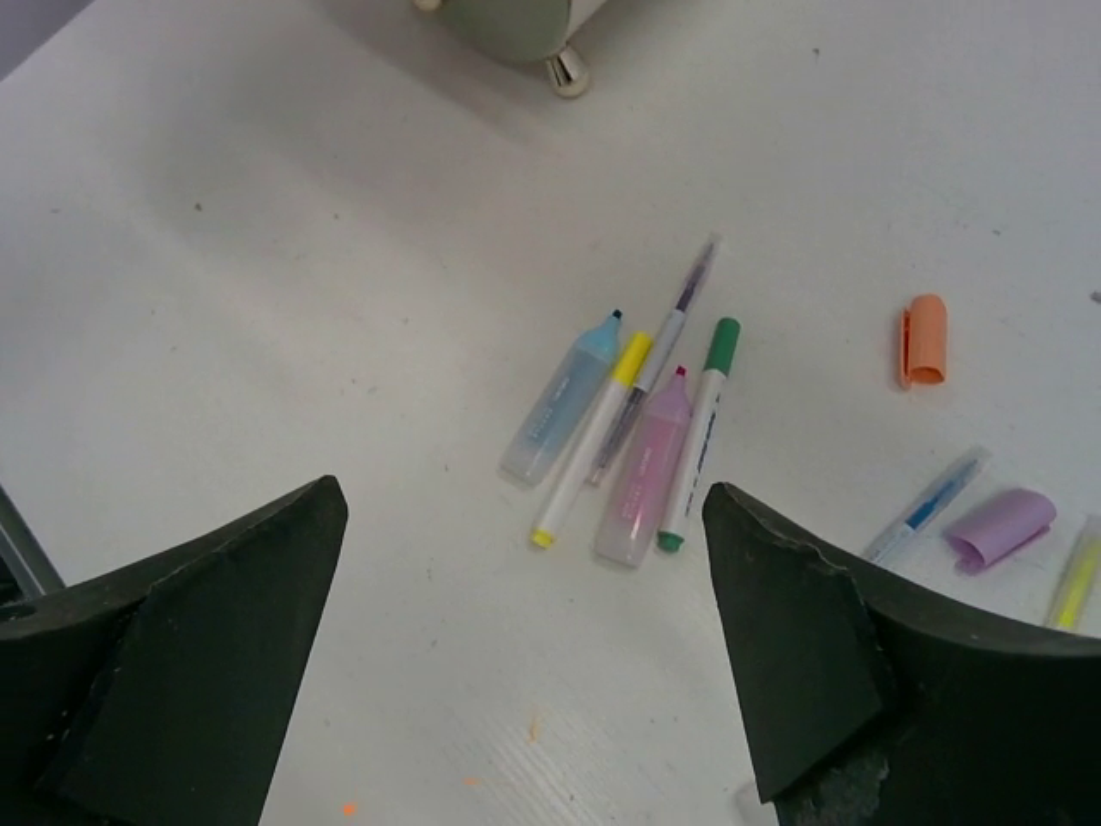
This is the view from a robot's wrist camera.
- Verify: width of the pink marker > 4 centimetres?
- nope
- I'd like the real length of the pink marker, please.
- roughly 9.7 centimetres
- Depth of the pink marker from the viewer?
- roughly 32.6 centimetres
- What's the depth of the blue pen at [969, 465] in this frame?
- roughly 31.1 centimetres
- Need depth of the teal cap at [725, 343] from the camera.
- roughly 34.7 centimetres
